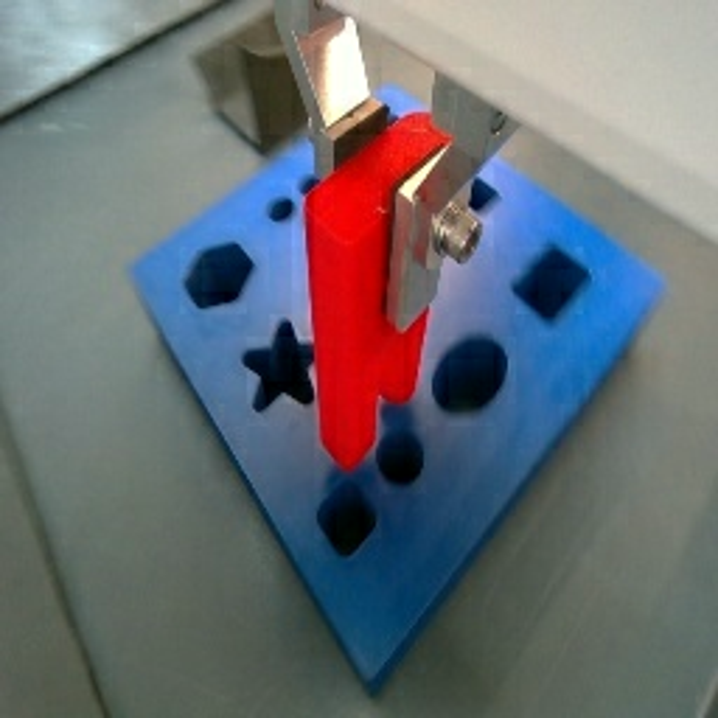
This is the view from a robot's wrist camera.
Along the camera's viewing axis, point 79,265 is 347 mm out.
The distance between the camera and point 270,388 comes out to 251 mm.
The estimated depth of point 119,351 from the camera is 305 mm.
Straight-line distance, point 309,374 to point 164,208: 223 mm.
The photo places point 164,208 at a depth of 371 mm.
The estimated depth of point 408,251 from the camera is 117 mm.
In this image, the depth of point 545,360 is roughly 227 mm.
